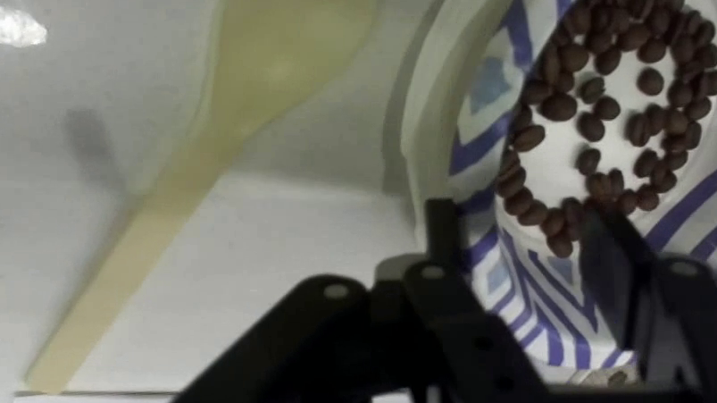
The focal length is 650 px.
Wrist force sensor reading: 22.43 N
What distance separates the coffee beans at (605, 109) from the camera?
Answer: Roughly 19.7 centimetres from the viewpoint.
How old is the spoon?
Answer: Can't tell from the photo
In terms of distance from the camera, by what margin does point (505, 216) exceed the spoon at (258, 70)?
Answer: Depth difference is 3.4 centimetres.
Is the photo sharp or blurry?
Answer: Somewhat blurry
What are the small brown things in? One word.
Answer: Bowl
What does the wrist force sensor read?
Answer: The wrist force sensor reads 22.43 N.
